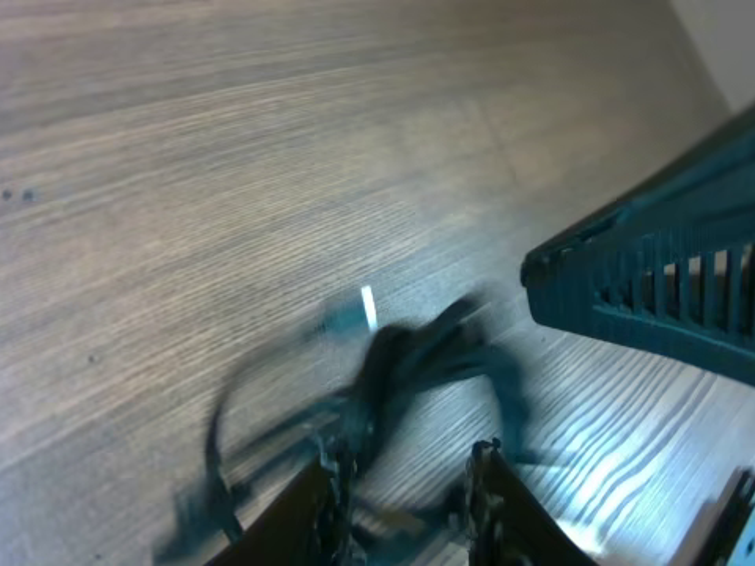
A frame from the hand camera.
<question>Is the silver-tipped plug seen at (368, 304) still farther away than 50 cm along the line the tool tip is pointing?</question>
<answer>Nope</answer>
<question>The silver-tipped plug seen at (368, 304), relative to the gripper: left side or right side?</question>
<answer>Left</answer>
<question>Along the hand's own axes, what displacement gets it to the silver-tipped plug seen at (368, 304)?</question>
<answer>3.2 cm left / 9.0 cm down / 23.1 cm forward</answer>
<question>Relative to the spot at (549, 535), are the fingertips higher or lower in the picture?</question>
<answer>Higher</answer>
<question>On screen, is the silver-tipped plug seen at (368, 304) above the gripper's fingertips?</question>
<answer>Yep</answer>
